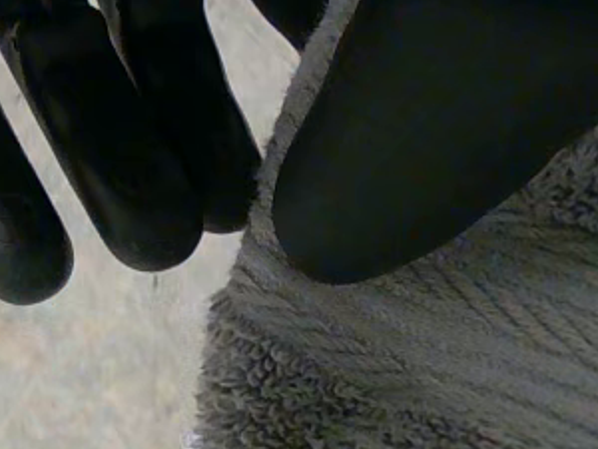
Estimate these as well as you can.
Q: What is the distance between the camera and the surface at (102,306)? (in metres)
A: 0.571 meters
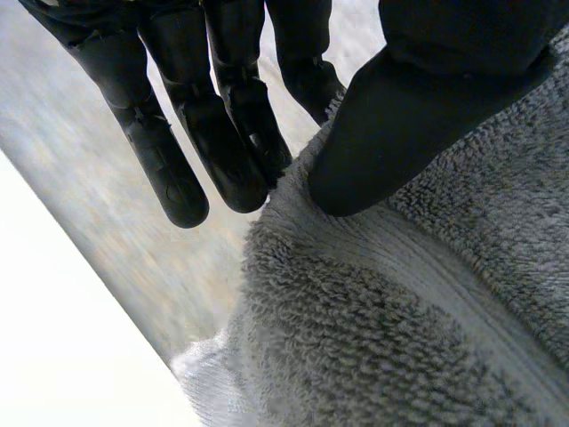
Q: What is the distance between the camera and the surface at (288,116)? (in metres)
A: 0.752 meters
